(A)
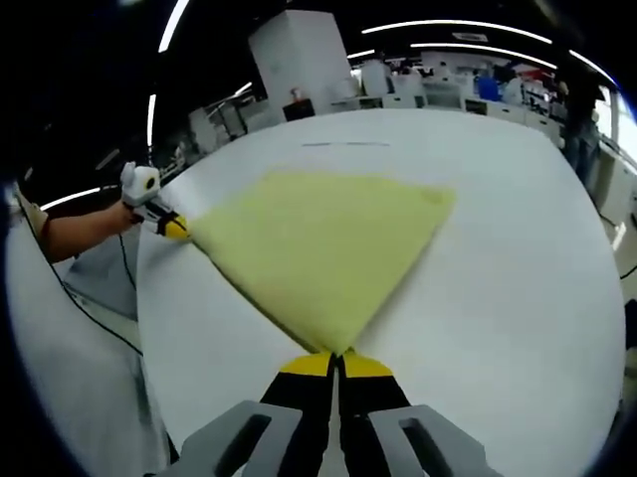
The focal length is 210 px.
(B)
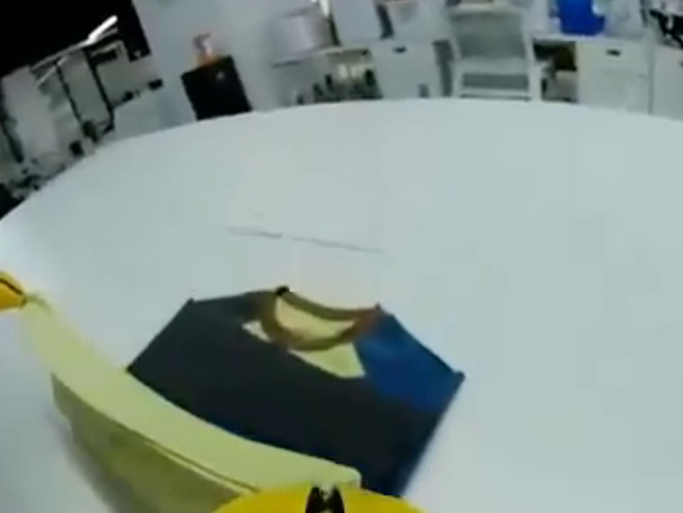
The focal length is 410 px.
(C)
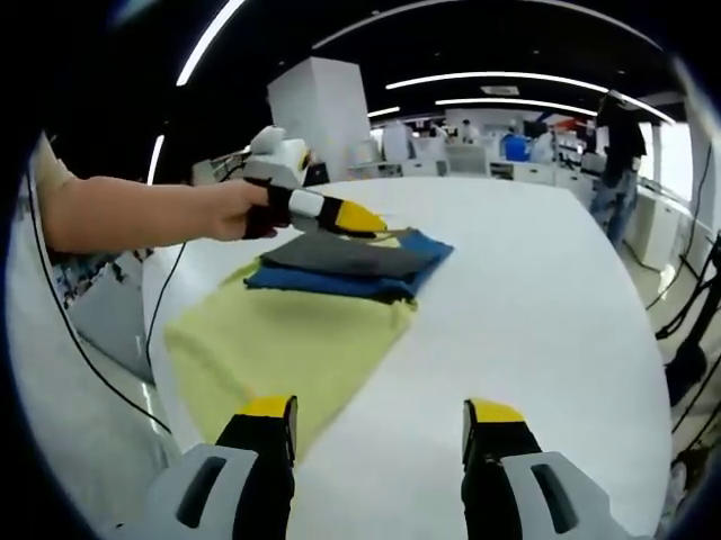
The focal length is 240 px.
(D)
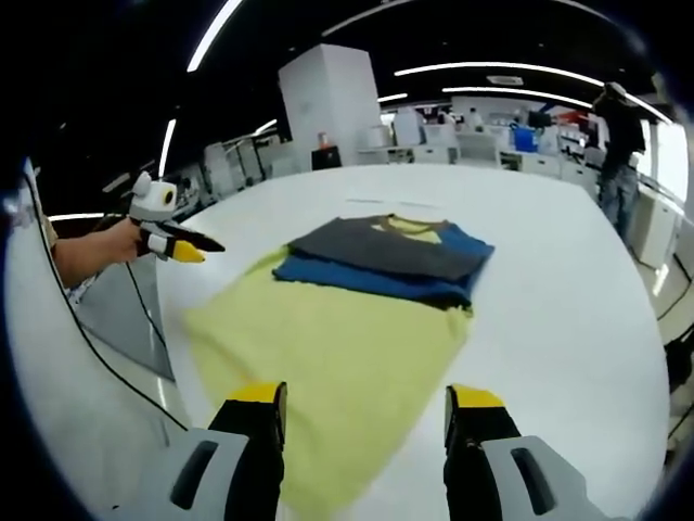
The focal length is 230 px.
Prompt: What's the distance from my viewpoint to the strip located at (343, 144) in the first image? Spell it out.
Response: forty-six centimetres

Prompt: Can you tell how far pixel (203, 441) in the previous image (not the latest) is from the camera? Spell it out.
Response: thirteen centimetres

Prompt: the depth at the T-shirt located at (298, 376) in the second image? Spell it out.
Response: thirty-five centimetres

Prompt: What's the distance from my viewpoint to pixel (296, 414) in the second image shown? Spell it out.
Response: thirty-one centimetres

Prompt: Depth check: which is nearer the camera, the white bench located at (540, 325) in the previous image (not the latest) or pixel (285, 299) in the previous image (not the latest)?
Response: the white bench located at (540, 325) in the previous image (not the latest)

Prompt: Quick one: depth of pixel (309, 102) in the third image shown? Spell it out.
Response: two hundred thirty-three centimetres

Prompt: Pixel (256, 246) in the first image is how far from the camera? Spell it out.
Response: twenty-two centimetres

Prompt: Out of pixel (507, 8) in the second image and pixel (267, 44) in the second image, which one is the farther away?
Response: pixel (267, 44) in the second image

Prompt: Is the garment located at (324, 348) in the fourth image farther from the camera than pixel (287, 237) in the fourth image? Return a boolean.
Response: false

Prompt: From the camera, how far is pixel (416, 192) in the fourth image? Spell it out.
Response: fifty-nine centimetres

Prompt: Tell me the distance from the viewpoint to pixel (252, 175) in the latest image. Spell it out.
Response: four hundred ninety-six centimetres

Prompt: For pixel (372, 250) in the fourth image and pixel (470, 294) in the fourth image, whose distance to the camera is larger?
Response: pixel (372, 250) in the fourth image

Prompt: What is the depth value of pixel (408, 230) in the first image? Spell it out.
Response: nineteen centimetres

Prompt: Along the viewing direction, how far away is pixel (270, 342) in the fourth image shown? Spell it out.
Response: twenty-three centimetres

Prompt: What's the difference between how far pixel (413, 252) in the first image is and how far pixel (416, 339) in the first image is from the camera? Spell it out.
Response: four centimetres

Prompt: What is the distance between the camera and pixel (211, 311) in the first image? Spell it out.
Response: eighteen centimetres

